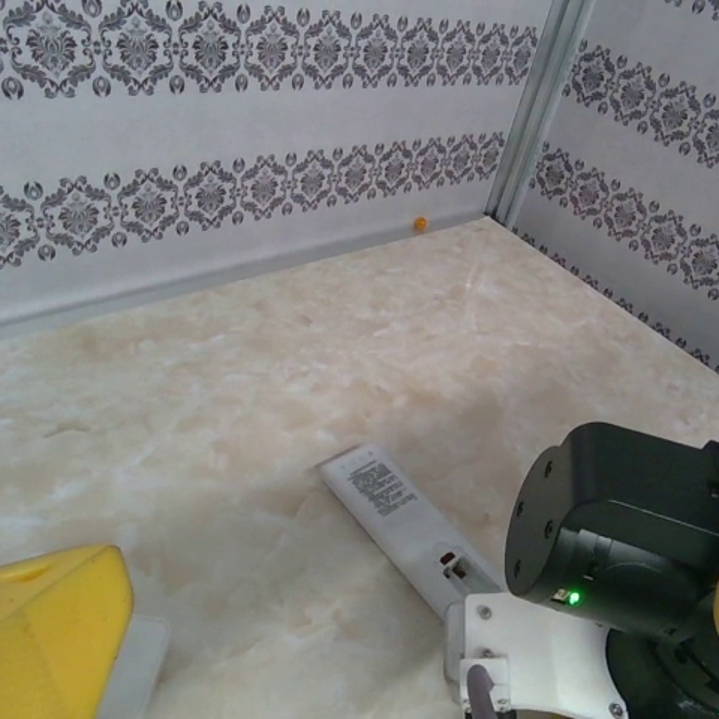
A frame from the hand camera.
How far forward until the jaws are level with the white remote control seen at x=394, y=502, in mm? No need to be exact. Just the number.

258

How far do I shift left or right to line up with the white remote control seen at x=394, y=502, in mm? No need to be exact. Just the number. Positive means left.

19

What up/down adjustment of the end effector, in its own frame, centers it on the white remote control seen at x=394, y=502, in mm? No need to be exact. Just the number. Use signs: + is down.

195

